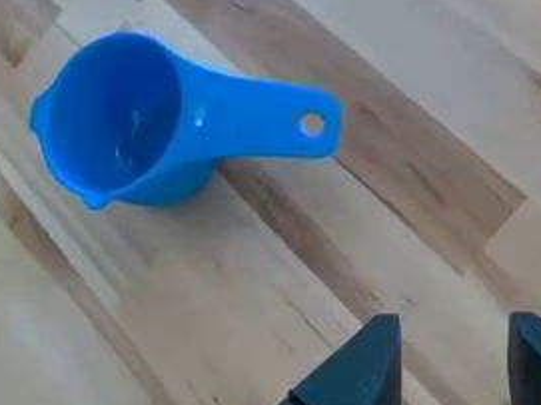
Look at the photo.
Query: please estimate depth for the spot at pixel column 208, row 394
Roughly is fine. Answer in a sentence.
Result: Relative to the camera, the spot at pixel column 208, row 394 sits at a depth of 31 centimetres.
Query: Measure the spot at pixel column 498, row 288 to the spot at pixel column 176, row 44, straight line. Roughly is fine. Answer in a sentence.
Result: Measured in 3D, the distance from the spot at pixel column 498, row 288 to the spot at pixel column 176, row 44 is 21 centimetres.
Query: What's the depth of the spot at pixel column 514, row 256 in this frame? Roughly is fine. Answer in a sentence.
Result: Along the camera's viewing axis, the spot at pixel column 514, row 256 is 25 centimetres out.
Query: Between the spot at pixel column 278, row 182 and the spot at pixel column 208, row 394, what's the distance? Roughly is fine. Answer in a sentence.
Result: From the spot at pixel column 278, row 182 to the spot at pixel column 208, row 394 it is 10 centimetres.
Query: What's the depth of the spot at pixel column 498, row 288 in this frame? Roughly is fine. Answer in a sentence.
Result: The range from the camera to the spot at pixel column 498, row 288 is 25 centimetres.
